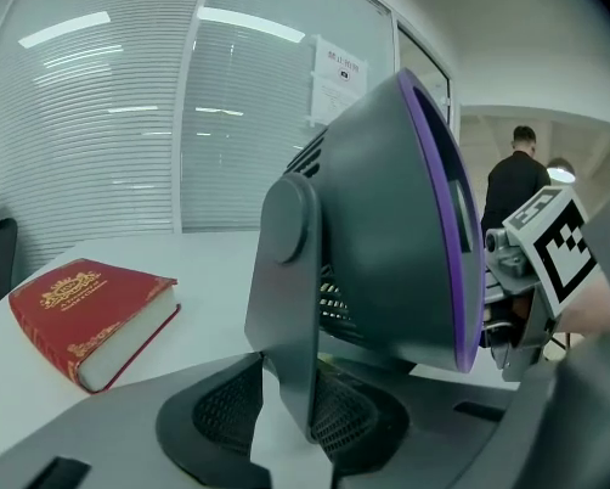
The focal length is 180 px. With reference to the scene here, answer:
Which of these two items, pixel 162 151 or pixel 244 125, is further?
pixel 244 125

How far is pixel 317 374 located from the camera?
7.4 centimetres

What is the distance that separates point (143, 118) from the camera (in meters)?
0.446

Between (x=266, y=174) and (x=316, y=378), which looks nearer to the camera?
(x=316, y=378)

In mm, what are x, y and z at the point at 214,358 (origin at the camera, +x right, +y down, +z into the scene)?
(-99, 126, 165)

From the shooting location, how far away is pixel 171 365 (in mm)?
139

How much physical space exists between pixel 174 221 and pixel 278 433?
733mm

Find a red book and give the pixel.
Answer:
(89, 314)

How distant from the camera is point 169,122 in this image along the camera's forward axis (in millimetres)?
500

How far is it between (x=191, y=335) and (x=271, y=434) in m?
0.153

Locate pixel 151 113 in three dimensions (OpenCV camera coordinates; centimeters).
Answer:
(-52.1, -49.3, 45.5)

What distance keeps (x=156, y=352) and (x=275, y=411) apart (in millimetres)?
151

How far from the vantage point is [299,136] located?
0.784 meters

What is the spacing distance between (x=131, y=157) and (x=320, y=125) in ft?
2.626

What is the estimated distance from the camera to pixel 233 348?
185mm

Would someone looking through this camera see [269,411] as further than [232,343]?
No

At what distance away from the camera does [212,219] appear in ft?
2.267

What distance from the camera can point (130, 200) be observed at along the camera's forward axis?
19.52 inches
